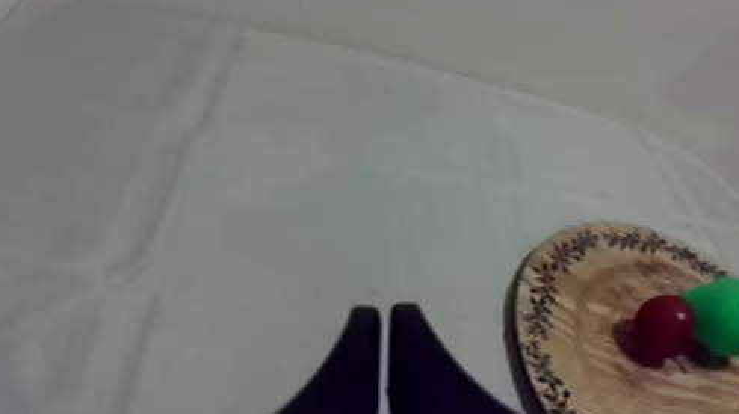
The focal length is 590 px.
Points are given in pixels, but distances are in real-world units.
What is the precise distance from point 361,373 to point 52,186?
369 mm

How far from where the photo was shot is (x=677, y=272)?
0.489m

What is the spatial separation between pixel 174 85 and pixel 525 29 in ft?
1.349

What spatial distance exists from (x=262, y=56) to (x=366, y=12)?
0.460 ft

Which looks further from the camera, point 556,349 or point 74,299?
point 556,349

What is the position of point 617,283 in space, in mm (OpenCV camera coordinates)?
(206, 64, 453)

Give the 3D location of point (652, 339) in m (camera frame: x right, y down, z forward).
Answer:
(0.200, 0.095, 0.372)

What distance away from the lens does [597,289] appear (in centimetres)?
43.9

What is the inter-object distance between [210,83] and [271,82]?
2.45 inches

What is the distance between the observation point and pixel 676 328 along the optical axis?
36.6 cm

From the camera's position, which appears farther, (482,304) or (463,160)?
(463,160)

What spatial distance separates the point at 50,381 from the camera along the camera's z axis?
26.6 cm

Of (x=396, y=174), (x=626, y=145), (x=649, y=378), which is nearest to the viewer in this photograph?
(x=649, y=378)

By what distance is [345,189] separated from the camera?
1.523 feet

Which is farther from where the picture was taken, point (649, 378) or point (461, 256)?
point (461, 256)

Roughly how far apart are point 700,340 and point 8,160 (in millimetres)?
551

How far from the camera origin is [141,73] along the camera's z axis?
517mm

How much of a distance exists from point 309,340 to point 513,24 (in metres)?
0.486

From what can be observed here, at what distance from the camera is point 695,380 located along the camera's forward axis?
38.1cm

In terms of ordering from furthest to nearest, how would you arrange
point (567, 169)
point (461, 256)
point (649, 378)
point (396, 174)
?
point (567, 169)
point (396, 174)
point (461, 256)
point (649, 378)

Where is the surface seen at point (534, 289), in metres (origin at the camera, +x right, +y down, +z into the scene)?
(0.120, 0.061, 0.414)

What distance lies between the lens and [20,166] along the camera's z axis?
38.3 cm

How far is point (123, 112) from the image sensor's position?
46.6 cm
